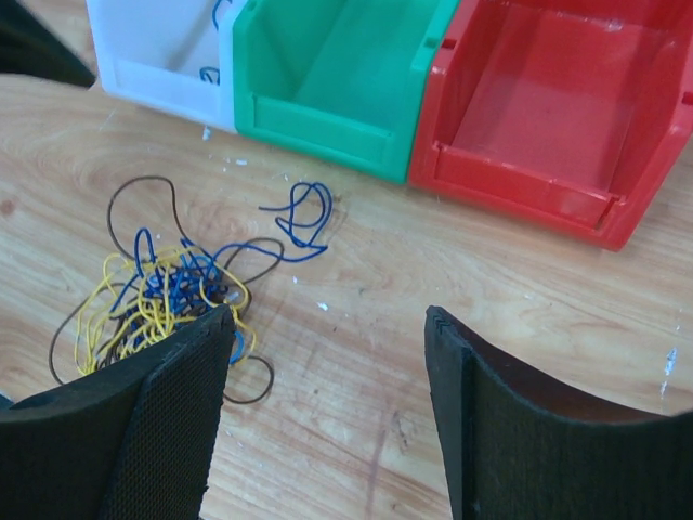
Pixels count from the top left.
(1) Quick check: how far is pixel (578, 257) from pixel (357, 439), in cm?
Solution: Around 16 cm.
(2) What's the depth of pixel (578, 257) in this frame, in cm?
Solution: Around 27 cm.
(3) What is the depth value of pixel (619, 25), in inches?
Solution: Around 12 in.
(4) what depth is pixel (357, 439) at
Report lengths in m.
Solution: Around 0.26 m.
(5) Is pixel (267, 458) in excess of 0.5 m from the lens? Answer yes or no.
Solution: No.
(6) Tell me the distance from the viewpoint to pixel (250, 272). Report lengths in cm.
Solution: Around 31 cm.
